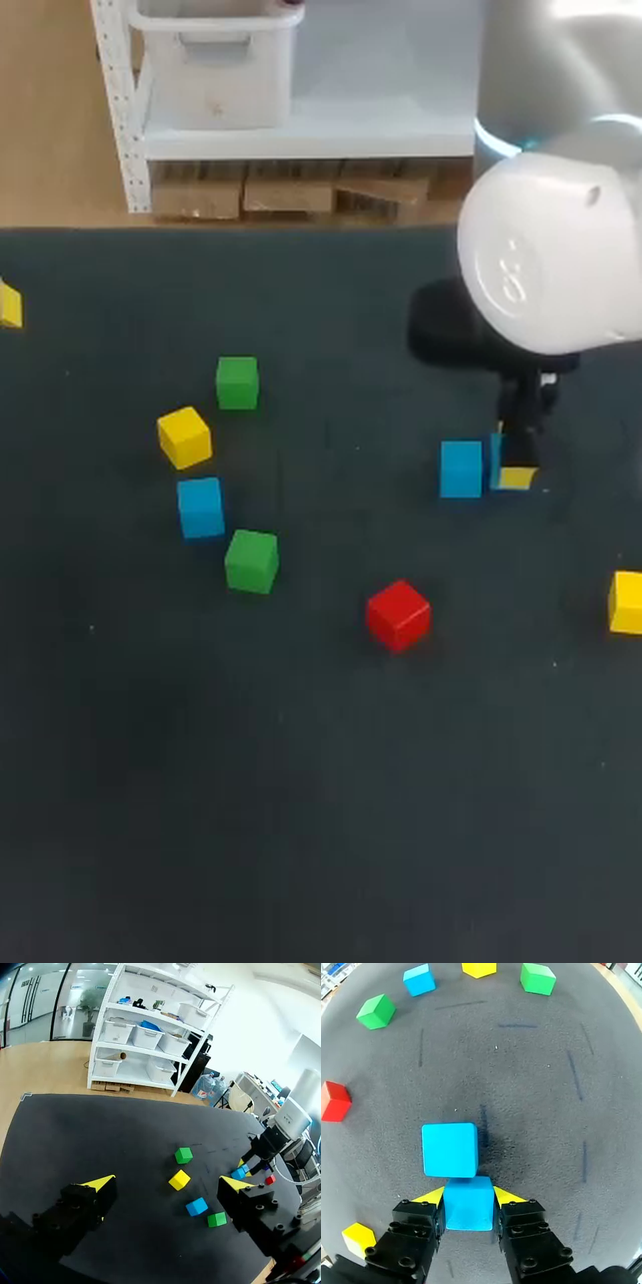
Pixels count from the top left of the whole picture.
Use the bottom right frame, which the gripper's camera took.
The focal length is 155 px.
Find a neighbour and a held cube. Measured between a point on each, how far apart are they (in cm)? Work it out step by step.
Neighbour: pixel (449, 1150), depth ≈ 8.3 cm
Held cube: pixel (468, 1204), depth ≈ 8.4 cm
Gap in the image plane ≈ 3.4 cm
Depth gap = 8.4 - 8.3 = 0.1 cm
Distance = √(gap in the image plane² + depth gap²) = √(3.4² + 0.1²) = 3.4 cm
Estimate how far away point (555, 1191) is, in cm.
10.6
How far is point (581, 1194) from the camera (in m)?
0.10
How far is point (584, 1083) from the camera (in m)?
0.10
